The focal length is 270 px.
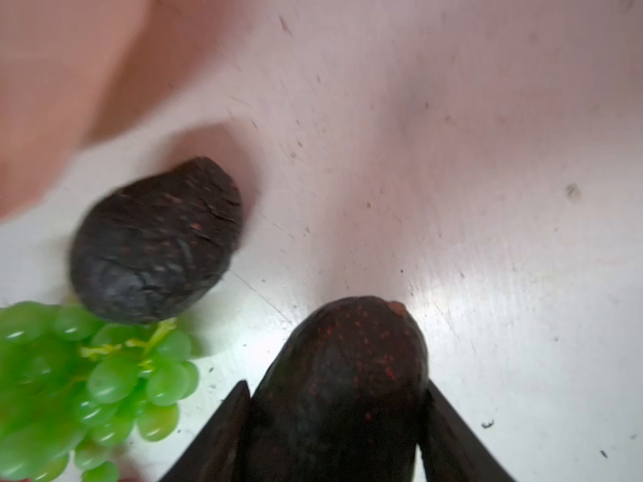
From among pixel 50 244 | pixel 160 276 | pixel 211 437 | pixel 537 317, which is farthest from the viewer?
pixel 50 244

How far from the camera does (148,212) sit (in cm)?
10.8

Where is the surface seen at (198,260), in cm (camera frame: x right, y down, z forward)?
(-5.2, 0.8, 11.5)

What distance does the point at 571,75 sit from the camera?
110 millimetres

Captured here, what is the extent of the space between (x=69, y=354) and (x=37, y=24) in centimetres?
15.3

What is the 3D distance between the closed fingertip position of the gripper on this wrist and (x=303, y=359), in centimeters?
2.8

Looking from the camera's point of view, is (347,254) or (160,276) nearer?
(160,276)

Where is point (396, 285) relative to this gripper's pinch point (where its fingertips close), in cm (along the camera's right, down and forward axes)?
(3.8, -2.8, 4.6)

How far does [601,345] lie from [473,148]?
11.1cm

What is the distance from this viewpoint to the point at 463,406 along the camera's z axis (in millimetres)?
148

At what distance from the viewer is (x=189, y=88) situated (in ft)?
0.438

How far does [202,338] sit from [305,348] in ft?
0.384

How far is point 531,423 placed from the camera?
0.470 feet

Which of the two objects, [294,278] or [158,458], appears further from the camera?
[158,458]

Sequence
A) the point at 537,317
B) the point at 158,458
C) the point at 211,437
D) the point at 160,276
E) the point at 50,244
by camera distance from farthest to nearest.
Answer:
the point at 158,458
the point at 50,244
the point at 537,317
the point at 160,276
the point at 211,437

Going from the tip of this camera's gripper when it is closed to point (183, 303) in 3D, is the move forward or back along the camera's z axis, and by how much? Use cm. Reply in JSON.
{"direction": "forward", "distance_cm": 2.7}

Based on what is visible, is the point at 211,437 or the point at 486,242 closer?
the point at 211,437

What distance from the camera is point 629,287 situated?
4.78 inches

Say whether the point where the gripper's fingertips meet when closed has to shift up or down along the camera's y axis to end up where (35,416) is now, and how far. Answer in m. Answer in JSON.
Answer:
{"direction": "down", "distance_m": 0.020}

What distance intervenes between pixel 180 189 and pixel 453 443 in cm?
12.0

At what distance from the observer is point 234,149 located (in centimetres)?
13.8

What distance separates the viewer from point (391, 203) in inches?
5.19

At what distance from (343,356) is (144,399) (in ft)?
0.407

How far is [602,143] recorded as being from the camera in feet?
0.369

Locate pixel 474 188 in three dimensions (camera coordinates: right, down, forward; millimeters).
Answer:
(72, -23, 124)

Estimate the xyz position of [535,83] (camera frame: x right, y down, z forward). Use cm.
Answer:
(9.1, -6.3, 11.2)

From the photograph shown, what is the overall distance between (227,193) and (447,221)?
0.104 m
